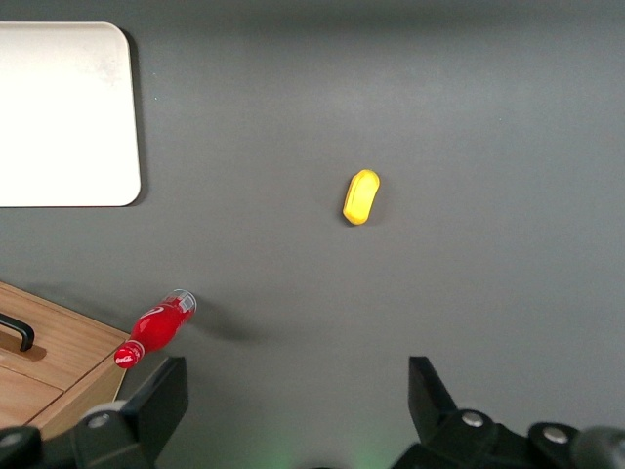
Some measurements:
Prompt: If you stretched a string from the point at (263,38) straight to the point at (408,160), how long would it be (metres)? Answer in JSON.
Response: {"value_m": 0.286}

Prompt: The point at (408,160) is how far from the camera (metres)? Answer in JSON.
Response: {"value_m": 0.589}

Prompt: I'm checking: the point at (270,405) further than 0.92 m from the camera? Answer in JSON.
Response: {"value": false}

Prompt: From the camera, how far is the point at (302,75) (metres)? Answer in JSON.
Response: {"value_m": 0.565}

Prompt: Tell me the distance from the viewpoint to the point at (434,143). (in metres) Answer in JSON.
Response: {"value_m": 0.585}

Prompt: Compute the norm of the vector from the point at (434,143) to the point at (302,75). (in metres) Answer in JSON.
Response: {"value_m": 0.227}

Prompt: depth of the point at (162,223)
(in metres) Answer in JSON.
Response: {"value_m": 0.598}

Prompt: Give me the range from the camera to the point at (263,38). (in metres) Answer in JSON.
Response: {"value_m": 0.556}

